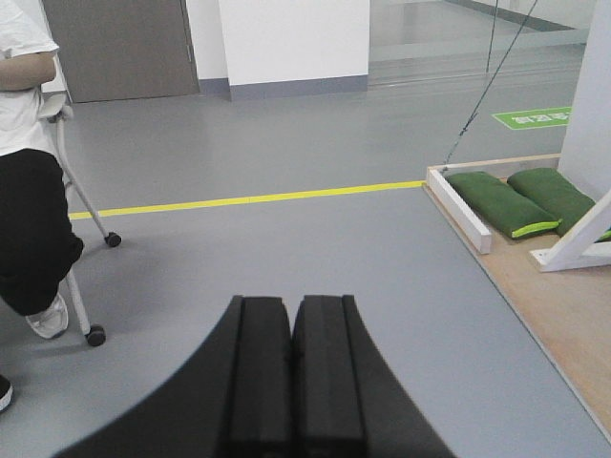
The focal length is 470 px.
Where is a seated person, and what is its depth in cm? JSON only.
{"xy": [29, 192], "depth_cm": 108.6}
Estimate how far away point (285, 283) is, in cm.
154.6
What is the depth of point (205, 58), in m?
3.402
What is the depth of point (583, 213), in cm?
163.5
